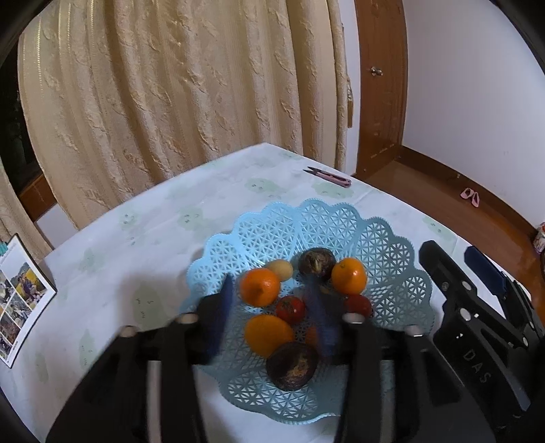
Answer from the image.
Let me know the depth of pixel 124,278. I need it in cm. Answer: 24 centimetres
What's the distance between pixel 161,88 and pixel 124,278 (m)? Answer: 0.56 metres
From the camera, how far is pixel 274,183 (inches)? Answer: 15 inches
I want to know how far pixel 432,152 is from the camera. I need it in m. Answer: 1.63 metres
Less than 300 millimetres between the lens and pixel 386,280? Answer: yes
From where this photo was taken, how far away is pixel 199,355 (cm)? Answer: 6 centimetres
